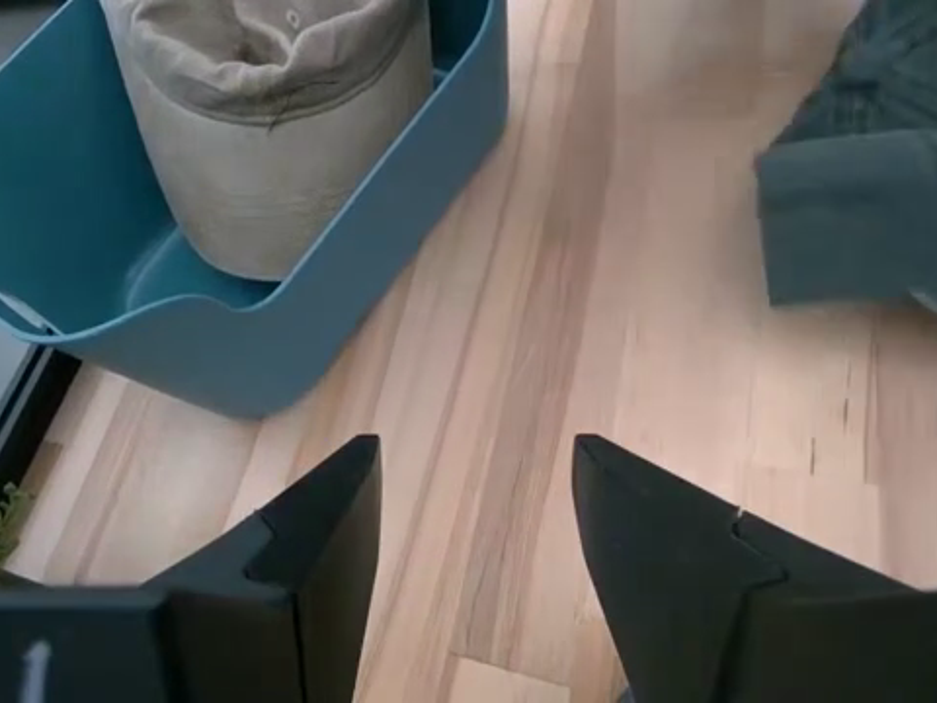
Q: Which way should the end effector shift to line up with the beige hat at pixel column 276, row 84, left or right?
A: left
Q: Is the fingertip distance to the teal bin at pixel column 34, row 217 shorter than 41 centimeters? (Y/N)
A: Y
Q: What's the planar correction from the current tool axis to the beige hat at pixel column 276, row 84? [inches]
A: 2.7 inches left / 2.8 inches up
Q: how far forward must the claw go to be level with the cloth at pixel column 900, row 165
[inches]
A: 5.6 inches
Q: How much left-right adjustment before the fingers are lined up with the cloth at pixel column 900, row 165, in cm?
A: 16.3 centimeters right
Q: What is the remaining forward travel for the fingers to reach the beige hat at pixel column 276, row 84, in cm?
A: 16.8 centimeters
